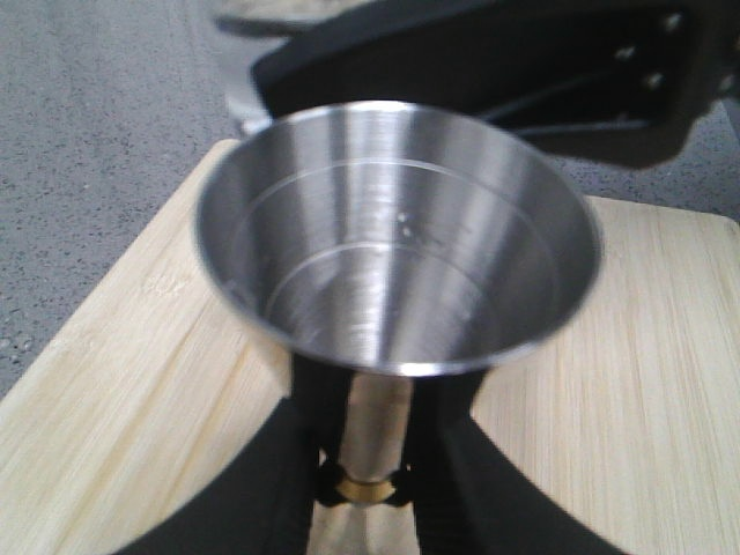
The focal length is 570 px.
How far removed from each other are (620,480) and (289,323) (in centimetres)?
14.4

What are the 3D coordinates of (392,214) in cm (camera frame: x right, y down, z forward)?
(0.4, -0.6, 9.3)

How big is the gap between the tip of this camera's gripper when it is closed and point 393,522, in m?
0.07

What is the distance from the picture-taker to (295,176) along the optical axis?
3.32 inches

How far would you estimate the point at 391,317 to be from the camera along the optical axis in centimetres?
9.9

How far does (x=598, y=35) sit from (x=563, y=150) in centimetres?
2.1

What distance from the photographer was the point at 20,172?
32.1cm

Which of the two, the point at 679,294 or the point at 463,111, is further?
the point at 679,294

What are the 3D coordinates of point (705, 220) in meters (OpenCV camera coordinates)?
(0.166, -0.017, 0.285)

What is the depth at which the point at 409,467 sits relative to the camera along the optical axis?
0.317ft

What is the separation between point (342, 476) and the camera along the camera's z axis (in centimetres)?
9.9

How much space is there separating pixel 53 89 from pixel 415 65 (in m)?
0.38

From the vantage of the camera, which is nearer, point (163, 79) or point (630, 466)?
point (630, 466)

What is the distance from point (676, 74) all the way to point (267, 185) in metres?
0.07

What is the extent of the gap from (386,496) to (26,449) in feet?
0.46

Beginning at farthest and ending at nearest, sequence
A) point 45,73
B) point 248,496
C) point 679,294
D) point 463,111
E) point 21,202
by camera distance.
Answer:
point 45,73 > point 21,202 > point 679,294 > point 463,111 > point 248,496

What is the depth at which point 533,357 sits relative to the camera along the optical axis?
218mm

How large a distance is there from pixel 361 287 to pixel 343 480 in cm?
3.4

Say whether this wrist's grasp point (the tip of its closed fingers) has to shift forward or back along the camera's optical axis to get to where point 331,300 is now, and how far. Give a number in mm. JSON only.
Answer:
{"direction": "back", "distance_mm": 19}

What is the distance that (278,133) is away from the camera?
8.0cm

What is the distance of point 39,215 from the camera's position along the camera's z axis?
0.29 m

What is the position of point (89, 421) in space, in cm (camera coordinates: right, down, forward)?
(-9.3, 5.6, 19.1)

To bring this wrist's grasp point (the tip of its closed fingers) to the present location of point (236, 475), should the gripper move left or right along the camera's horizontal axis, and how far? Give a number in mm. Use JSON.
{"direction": "left", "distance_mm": 18}

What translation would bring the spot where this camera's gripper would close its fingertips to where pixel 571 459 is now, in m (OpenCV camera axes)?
(0.066, 0.034, 0.072)

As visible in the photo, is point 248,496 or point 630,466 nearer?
point 248,496

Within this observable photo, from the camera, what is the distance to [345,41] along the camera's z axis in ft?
0.29

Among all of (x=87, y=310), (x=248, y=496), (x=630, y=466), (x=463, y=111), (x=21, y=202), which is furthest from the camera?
(x=21, y=202)
